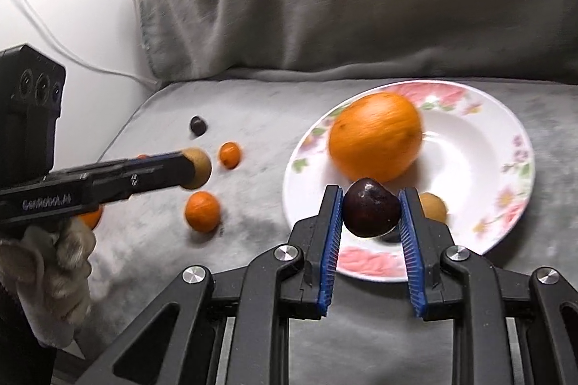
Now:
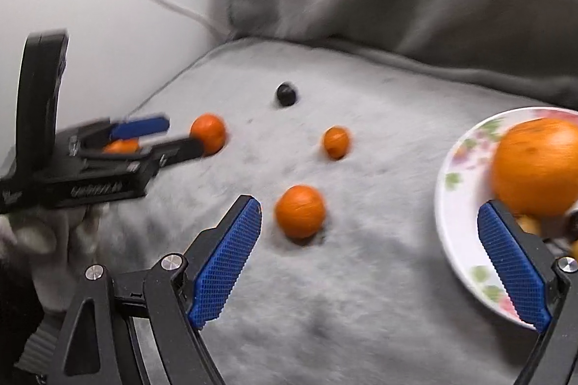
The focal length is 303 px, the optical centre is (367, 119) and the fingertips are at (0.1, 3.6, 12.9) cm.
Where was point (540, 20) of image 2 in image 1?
[377, 8]
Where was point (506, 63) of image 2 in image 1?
[368, 53]
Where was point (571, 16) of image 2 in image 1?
out of view
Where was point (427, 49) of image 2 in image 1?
[302, 59]
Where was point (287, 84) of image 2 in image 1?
[197, 117]
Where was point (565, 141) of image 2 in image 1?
[374, 111]
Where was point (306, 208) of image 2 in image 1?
[201, 207]
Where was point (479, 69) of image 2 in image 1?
[349, 64]
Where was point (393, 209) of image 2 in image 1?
[270, 198]
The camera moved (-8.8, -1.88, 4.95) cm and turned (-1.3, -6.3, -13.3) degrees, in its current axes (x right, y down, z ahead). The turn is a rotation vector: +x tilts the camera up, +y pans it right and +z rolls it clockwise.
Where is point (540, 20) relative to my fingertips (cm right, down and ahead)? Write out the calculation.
Match in image 1: (377, 8)
Lens distortion: too large to triangulate
Depth by eye ≈ 23.2 cm
Right of the camera ≈ 15.7 cm
Down from the camera ≈ -9.0 cm
Offset = (right, down, depth) − fingertips = (15.7, -9.0, 23.2) − (0.1, 3.6, 12.9) = (15.6, -12.6, 10.3) cm
Between the fingers? no
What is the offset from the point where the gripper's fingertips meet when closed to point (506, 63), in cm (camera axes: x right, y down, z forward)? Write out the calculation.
Match in image 1: (368, 53)
Lens distortion: too large to triangulate
Depth by eye ≈ 28.4 cm
Right of the camera ≈ 14.3 cm
Down from the camera ≈ -5.7 cm
Offset = (right, down, depth) − fingertips = (14.3, -5.7, 28.4) − (0.1, 3.6, 12.9) = (14.2, -9.3, 15.5) cm
Between the fingers? no
